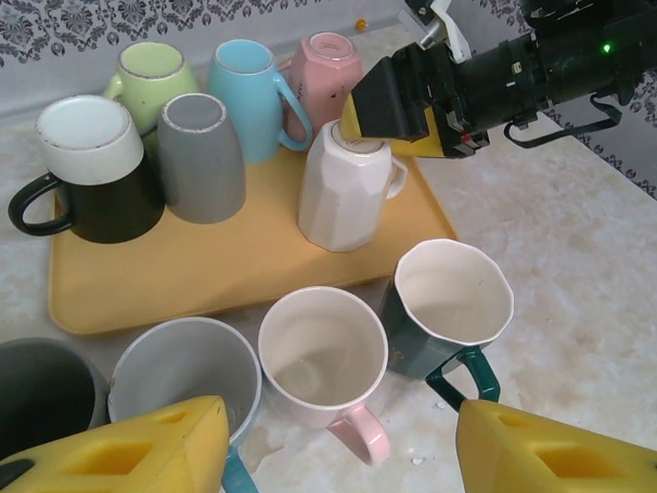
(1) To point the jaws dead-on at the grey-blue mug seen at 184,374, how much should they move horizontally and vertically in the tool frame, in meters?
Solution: 0.108 m left / 0.123 m down
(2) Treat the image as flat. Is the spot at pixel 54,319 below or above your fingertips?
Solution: above
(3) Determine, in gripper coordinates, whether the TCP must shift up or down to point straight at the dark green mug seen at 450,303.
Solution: down
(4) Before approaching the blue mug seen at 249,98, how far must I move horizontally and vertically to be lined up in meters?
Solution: 0.090 m left / 0.036 m up
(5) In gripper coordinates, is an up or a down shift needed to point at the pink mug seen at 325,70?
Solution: up
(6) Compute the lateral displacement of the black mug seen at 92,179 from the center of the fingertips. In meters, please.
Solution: 0.197 m left
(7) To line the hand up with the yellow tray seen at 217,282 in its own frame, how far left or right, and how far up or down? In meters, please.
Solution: 0.114 m left / 0.113 m down
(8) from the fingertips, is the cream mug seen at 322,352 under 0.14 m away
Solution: no
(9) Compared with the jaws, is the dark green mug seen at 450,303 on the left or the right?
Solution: right
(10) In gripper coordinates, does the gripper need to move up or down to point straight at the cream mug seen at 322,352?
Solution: down
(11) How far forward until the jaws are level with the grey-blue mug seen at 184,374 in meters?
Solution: 0.157 m
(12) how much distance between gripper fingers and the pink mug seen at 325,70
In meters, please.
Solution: 0.392 m
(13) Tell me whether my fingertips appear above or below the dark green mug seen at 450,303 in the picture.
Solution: below
